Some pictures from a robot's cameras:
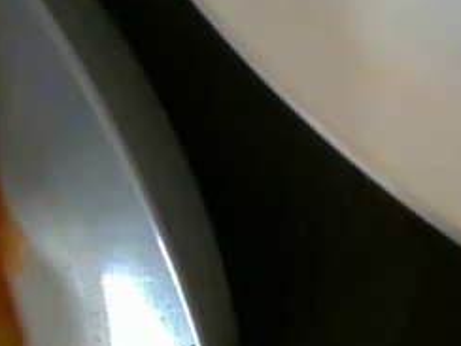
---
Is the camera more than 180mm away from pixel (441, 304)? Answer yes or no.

No.

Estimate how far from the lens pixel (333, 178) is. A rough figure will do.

84mm.

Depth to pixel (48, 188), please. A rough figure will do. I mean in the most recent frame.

113mm.

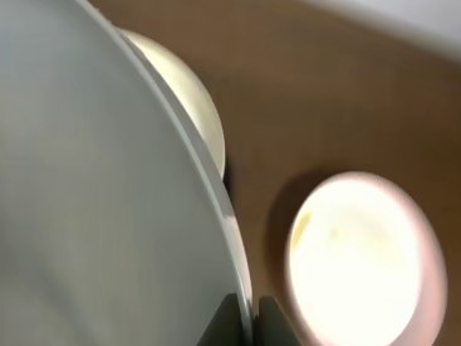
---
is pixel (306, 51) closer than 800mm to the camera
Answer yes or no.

Yes.

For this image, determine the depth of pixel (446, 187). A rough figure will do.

511mm.

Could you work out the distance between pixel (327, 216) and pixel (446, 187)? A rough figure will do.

210mm.

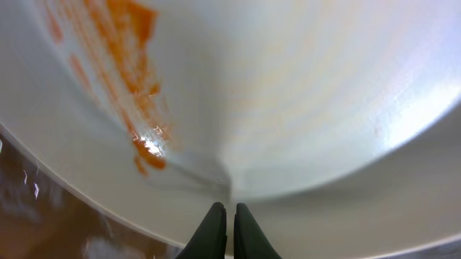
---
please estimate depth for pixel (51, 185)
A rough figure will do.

146mm.

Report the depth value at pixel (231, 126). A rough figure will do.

104mm.

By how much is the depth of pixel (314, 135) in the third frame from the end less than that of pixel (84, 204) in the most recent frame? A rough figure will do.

63mm.

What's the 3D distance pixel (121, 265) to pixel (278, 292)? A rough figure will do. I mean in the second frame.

261mm.

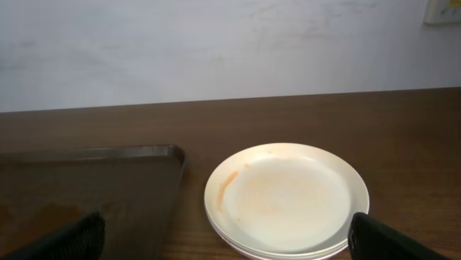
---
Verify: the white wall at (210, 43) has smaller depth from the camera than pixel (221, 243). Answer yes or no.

No.

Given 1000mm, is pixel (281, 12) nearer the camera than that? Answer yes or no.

Yes.

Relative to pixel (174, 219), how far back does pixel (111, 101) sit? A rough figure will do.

340mm.

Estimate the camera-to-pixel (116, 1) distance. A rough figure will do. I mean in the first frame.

95mm.

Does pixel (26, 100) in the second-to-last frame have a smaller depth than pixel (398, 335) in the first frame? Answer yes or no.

No.

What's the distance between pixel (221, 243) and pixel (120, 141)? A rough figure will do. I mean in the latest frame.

314mm.

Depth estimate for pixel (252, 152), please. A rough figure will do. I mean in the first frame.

90mm.

